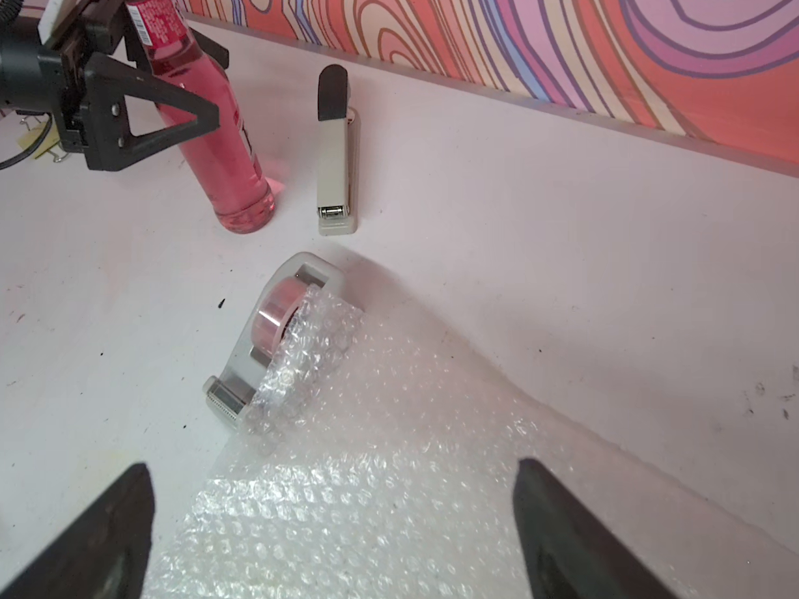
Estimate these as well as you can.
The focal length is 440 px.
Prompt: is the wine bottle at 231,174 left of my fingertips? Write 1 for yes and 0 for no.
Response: 1

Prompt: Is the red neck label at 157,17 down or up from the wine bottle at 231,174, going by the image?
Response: up

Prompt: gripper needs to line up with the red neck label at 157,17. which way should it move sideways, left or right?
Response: left

